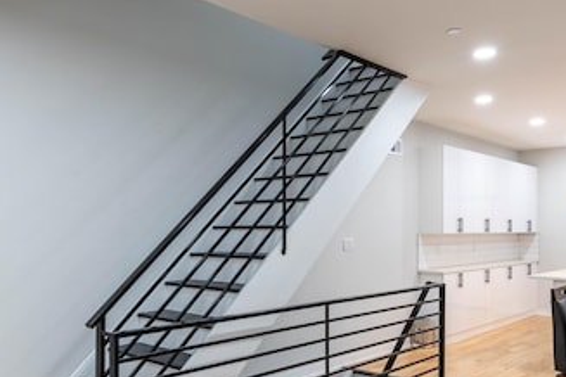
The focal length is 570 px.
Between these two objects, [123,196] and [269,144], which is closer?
[123,196]

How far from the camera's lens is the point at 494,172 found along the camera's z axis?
765 centimetres

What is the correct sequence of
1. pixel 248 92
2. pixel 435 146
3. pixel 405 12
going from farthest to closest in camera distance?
1. pixel 435 146
2. pixel 248 92
3. pixel 405 12

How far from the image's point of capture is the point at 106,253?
3748 mm

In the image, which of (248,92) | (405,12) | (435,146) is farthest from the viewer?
(435,146)

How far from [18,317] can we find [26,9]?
1.84 metres

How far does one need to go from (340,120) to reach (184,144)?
1.36 m

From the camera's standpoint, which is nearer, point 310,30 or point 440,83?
point 310,30

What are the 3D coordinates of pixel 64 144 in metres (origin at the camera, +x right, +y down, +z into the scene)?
(-1.37, -0.27, 3.57)

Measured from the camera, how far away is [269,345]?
5.03m

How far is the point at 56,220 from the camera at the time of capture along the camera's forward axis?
3.50 metres

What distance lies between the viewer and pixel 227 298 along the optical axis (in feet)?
12.1

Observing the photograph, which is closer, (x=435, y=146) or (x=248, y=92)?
(x=248, y=92)

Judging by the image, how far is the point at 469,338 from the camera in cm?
692

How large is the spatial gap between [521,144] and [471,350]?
3675mm

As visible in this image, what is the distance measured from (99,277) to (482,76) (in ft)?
11.4

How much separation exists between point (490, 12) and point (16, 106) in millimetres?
2877

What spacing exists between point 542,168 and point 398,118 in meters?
5.33

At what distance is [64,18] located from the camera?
11.8 feet

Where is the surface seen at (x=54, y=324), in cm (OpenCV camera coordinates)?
(-144, 86, 349)

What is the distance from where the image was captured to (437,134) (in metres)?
7.28

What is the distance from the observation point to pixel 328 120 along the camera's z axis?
16.8ft

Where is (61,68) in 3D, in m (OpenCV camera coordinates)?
(-1.38, -0.74, 3.58)
